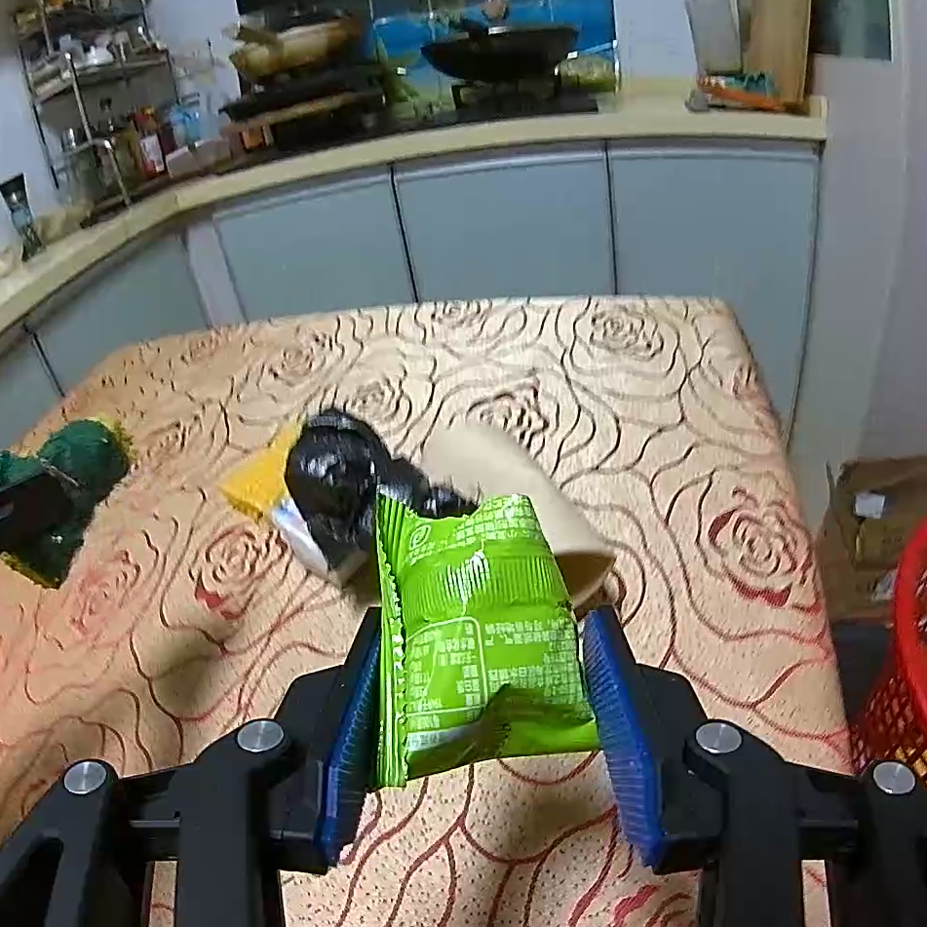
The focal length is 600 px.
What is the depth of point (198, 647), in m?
0.25
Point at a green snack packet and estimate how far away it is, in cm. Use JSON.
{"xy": [482, 672], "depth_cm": 9.6}
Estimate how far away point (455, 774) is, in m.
0.20
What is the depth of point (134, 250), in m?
0.85
